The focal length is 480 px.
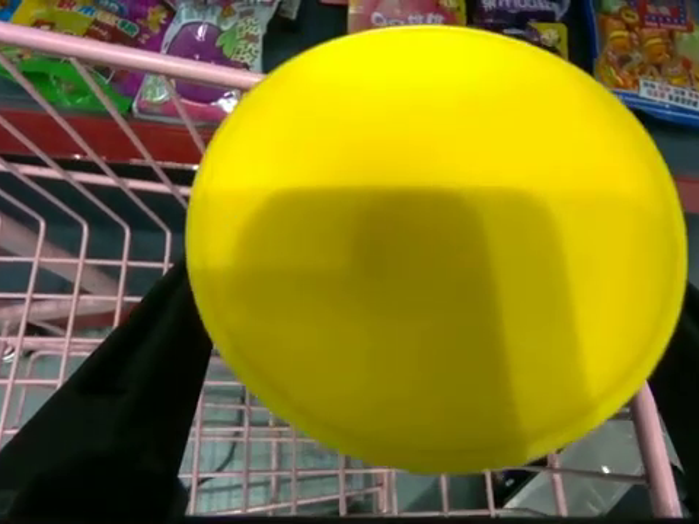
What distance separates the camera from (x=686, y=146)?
18.30 inches

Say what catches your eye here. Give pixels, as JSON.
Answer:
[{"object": "yellow lid", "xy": [437, 248]}]

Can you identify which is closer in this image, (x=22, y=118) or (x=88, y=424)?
(x=88, y=424)

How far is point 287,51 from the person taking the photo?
446 millimetres

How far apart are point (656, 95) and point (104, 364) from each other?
53.4cm

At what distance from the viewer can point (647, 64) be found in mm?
462

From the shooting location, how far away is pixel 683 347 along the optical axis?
3.42 inches

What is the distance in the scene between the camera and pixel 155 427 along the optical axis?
0.284ft

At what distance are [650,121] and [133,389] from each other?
1.769 feet

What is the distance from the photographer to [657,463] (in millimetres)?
147

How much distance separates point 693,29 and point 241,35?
47.6cm

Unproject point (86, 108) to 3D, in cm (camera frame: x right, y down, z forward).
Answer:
(-20.5, -12.0, 39.0)

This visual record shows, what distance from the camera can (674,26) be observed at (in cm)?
49.0

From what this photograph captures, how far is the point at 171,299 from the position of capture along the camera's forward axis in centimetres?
10.1

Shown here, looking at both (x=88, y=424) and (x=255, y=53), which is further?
(x=255, y=53)

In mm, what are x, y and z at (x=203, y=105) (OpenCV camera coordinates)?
(-117, -126, 397)

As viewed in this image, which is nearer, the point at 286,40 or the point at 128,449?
the point at 128,449

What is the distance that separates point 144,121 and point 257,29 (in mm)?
120
